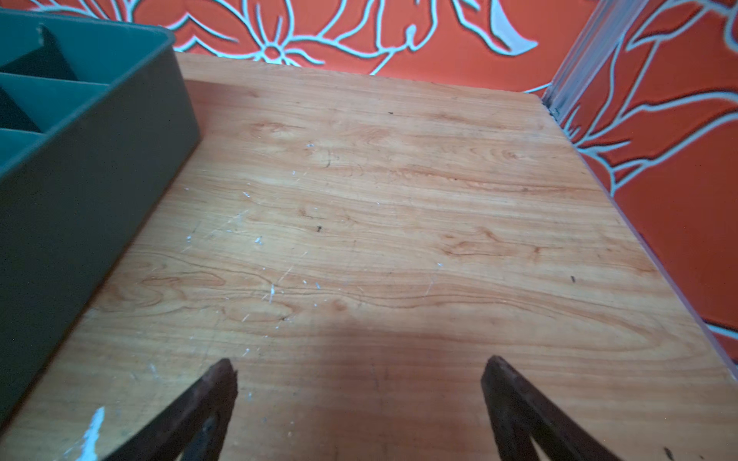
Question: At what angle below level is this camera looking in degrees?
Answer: 52 degrees.

